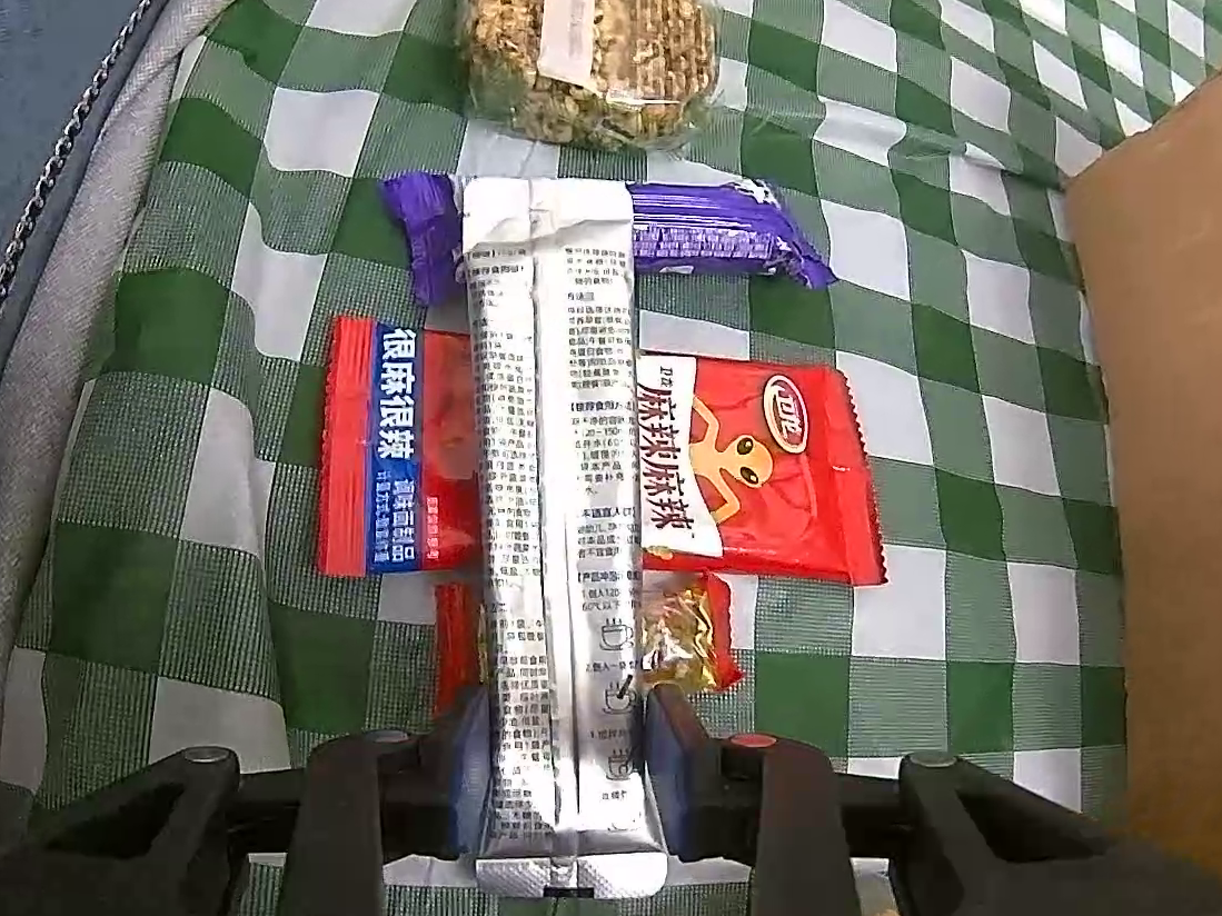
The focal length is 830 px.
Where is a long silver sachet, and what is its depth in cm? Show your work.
Position in the image: (563, 473)
Edge pixels: (484, 535), (639, 531)
Span in pixels = sqrt((639 - 484)^2 + (535 - 531)^2) = 155 px
Actual span: about 2.9 cm
Depth = focal length * actual span / span in pixels = 830 * 2.9 / 155 = 15.5 cm
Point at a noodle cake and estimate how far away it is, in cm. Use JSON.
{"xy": [590, 39], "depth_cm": 21.1}
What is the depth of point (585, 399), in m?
0.158
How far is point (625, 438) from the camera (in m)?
0.158
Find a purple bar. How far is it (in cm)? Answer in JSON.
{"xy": [707, 228], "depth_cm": 21.0}
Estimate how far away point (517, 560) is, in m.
0.149
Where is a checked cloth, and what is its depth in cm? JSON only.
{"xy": [963, 450], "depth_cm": 24.0}
